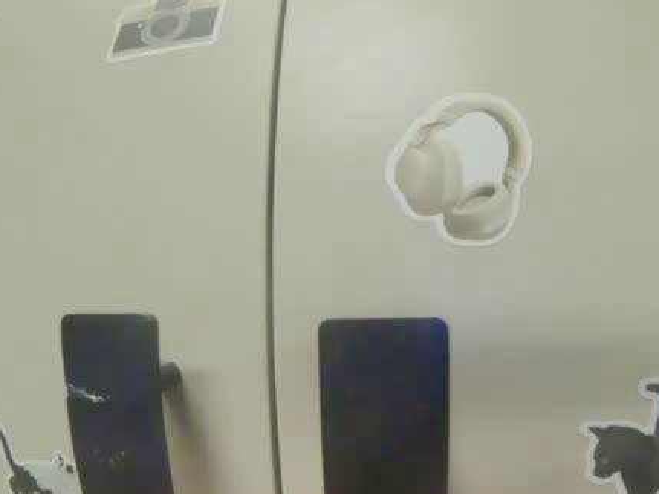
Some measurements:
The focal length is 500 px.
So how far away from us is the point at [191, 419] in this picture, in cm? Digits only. 14.7
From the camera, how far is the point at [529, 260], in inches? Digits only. 5.4
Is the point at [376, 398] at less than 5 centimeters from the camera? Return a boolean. false
